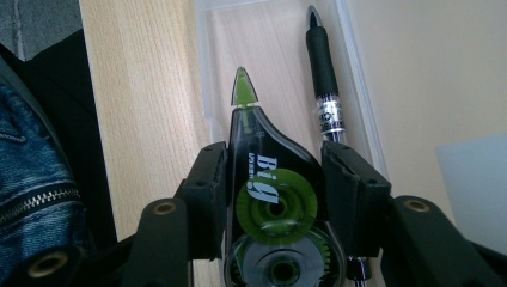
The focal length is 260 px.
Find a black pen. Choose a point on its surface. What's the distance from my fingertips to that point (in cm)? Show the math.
Where the fingertips would meet: at (273, 158), depth ≈ 11.2 cm
Black pen: at (317, 43), depth ≈ 13.5 cm
Ahead = object depth − fingertip depth = 13.5 − 11.2 = 2.3 cm
Right of the fingertips ≈ 2.5 cm
Down from the fingertips ≈ -5.9 cm
Total distance = √(ahead² + right² + down²) = √(2.3² + 2.5² + (-5.9)²) = 6.8 cm
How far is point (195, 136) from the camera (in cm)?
14.0
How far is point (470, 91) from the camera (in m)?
0.137
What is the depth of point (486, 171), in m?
0.128
